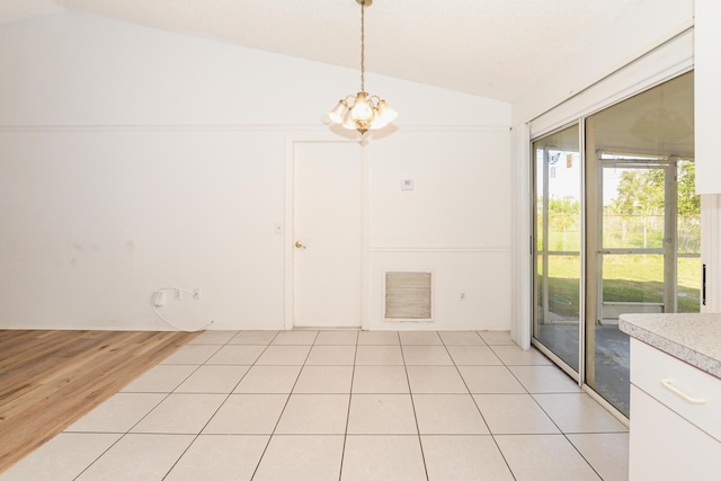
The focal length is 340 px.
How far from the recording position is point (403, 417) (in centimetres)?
207

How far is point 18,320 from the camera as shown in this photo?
12.2ft

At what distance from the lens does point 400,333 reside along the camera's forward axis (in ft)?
11.9

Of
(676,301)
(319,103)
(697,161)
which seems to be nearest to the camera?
(697,161)

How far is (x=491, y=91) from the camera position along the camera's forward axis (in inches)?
134

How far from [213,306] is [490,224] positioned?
10.3 feet

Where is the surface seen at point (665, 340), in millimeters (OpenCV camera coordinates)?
(846, 278, 947)

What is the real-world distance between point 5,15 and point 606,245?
595 cm

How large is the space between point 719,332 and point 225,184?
148 inches

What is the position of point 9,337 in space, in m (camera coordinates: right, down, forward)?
(-3.60, 0.99, 3.50)

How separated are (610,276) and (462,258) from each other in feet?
5.02

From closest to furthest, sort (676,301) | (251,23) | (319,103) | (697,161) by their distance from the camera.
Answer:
(697,161) < (676,301) < (251,23) < (319,103)

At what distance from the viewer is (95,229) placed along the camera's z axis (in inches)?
146

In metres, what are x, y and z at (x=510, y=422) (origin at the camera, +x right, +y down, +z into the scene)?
(0.89, 1.08, 2.02)

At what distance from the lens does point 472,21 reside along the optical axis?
2377 mm

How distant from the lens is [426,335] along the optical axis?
359 cm

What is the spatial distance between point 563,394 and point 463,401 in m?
0.73

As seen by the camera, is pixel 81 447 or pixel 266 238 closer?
pixel 81 447

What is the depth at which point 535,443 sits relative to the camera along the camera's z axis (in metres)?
1.84

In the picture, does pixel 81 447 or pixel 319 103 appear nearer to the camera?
pixel 81 447

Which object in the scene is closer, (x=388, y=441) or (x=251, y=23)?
(x=388, y=441)

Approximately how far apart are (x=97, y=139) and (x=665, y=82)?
4818mm

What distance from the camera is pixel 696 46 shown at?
1239 millimetres
